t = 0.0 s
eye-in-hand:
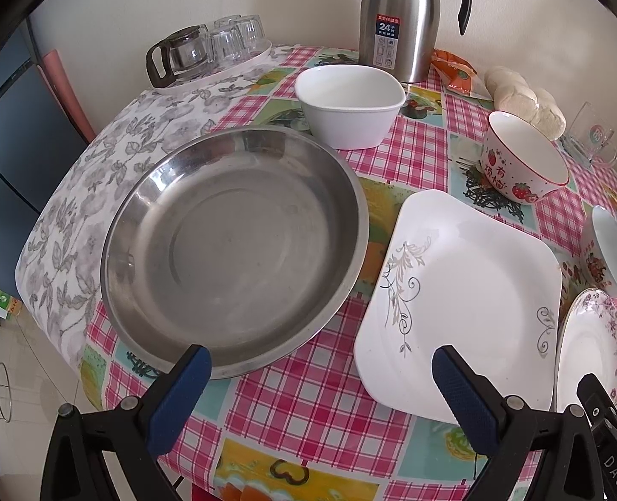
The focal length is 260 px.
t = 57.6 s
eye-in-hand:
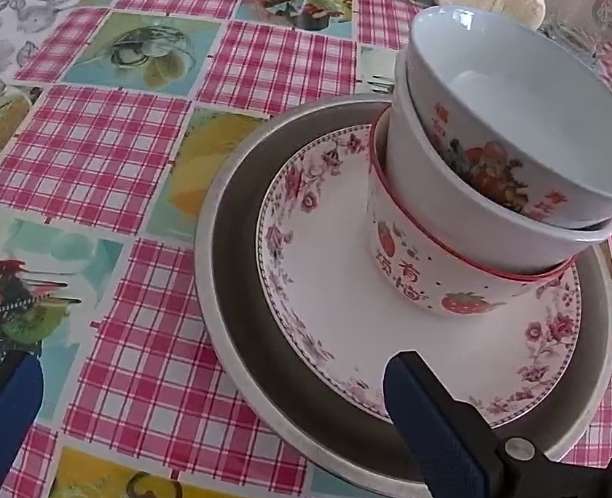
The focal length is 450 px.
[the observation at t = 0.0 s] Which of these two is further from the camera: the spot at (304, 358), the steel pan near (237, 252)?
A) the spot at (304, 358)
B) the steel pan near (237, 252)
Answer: B
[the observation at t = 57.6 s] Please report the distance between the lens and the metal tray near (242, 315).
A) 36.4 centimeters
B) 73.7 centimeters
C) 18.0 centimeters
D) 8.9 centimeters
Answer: C
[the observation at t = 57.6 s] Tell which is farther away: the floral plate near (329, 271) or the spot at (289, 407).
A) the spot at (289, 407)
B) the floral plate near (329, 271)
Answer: B
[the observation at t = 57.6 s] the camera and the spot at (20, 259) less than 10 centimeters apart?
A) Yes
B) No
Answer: B
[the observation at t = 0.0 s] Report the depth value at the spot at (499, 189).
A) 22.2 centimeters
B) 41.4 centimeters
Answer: A
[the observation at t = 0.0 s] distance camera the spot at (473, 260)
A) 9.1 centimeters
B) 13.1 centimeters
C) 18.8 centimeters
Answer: C
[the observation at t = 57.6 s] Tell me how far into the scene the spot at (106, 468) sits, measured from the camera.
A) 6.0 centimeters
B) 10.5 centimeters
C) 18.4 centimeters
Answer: C
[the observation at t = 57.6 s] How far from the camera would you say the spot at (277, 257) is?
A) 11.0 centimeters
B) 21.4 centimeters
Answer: B
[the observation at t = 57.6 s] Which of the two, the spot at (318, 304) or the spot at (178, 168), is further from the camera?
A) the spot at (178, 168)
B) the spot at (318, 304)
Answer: A
